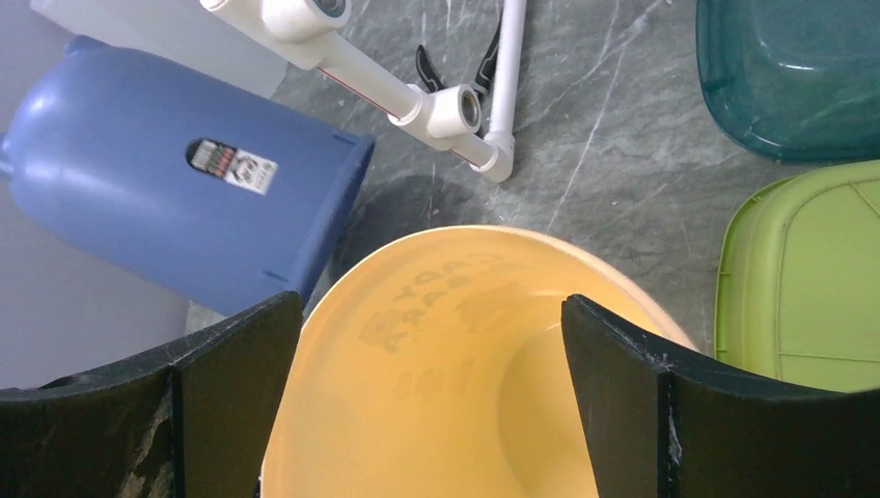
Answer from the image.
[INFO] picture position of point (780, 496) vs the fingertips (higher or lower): lower
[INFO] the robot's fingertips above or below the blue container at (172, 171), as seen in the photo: below
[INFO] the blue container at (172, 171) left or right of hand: left
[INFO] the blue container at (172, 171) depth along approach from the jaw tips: 204 mm
